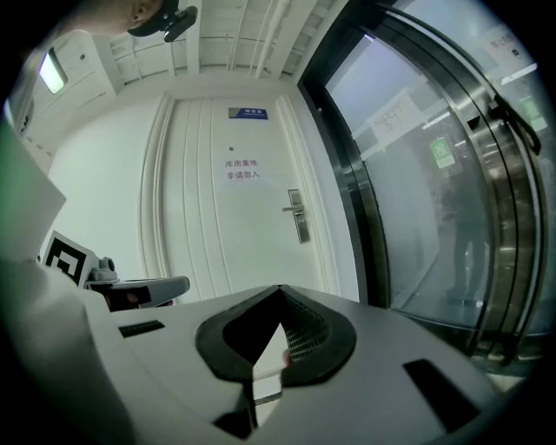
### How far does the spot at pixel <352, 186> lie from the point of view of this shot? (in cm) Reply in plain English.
Close to 84.0 centimetres.

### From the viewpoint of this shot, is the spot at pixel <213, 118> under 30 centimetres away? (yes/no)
no

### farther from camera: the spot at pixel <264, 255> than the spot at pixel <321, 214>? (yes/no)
no

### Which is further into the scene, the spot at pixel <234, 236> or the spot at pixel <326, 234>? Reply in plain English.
Probably the spot at pixel <326, 234>.

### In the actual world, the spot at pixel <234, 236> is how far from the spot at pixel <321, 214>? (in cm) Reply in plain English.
I get 52.8 centimetres.

